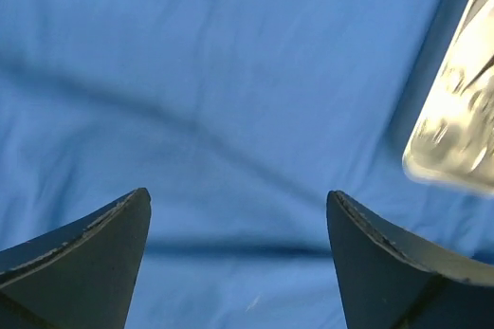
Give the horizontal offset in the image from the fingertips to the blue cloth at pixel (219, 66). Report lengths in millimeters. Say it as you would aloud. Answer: Twenty-five millimetres left.
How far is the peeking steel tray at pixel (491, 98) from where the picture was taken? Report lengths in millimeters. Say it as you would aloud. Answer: Four hundred sixteen millimetres.
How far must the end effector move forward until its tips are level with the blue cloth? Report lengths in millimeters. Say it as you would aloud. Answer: One hundred eighty-three millimetres.
